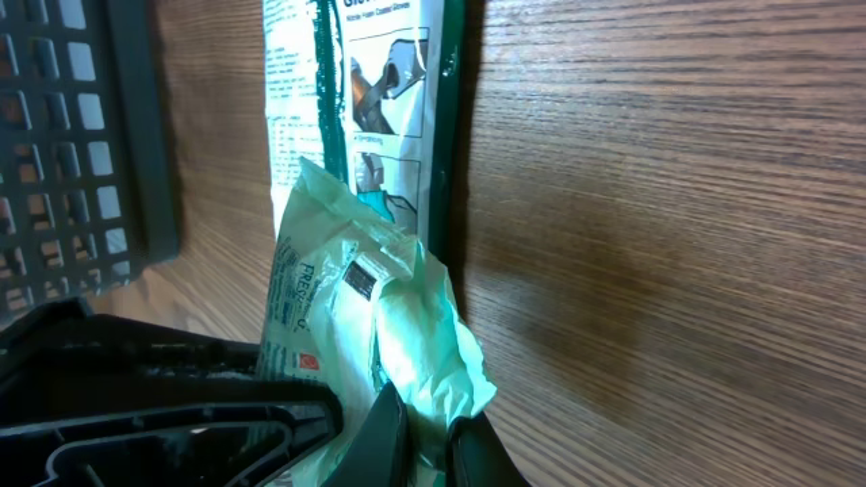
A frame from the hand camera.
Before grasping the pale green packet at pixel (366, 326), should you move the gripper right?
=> No
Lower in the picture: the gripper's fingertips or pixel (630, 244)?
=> The gripper's fingertips
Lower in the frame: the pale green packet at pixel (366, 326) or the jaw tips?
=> The jaw tips
